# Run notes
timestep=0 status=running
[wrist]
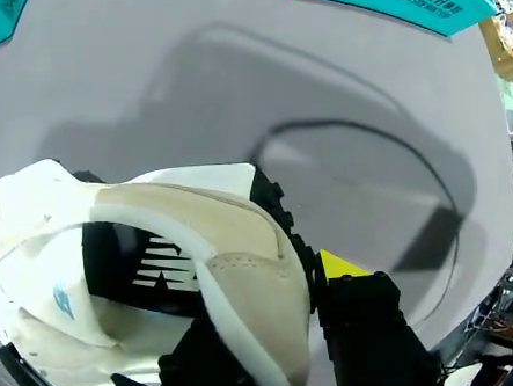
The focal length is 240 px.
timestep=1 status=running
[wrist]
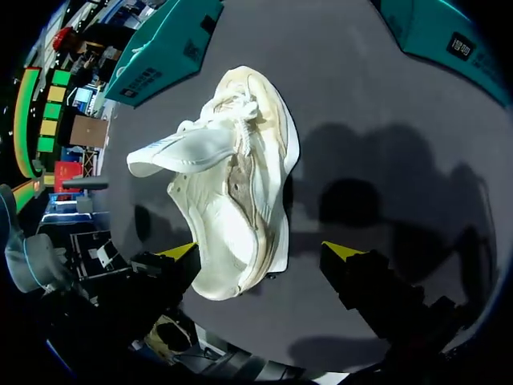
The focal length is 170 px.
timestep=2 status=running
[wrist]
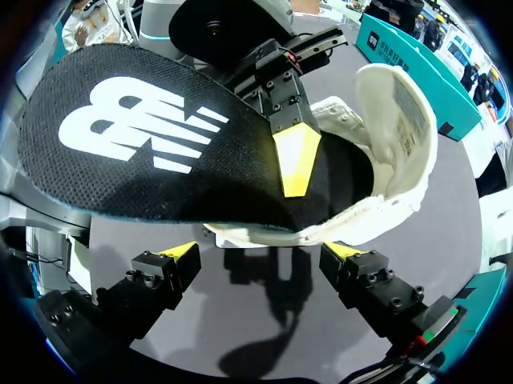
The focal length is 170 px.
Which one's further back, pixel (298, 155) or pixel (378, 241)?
pixel (378, 241)
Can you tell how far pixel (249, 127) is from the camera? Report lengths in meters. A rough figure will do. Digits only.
0.08
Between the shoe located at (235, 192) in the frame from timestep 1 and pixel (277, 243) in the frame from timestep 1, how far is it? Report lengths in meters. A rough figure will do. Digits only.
0.10
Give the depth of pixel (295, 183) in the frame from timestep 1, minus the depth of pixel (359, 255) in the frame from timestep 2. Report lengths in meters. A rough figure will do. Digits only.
0.14
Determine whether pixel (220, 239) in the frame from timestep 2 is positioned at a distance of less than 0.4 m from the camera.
yep
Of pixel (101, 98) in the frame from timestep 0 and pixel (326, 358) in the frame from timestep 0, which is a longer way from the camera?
pixel (326, 358) in the frame from timestep 0
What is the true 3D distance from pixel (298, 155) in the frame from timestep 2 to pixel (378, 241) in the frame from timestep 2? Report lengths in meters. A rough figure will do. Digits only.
0.18
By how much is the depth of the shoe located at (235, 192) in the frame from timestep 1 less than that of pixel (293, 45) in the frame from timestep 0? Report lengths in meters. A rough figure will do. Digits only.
0.11
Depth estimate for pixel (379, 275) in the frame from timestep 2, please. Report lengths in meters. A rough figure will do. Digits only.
0.06
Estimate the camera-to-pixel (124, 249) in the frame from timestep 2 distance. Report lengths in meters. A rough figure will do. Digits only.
0.18
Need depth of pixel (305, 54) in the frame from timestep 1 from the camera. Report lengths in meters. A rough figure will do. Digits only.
0.20
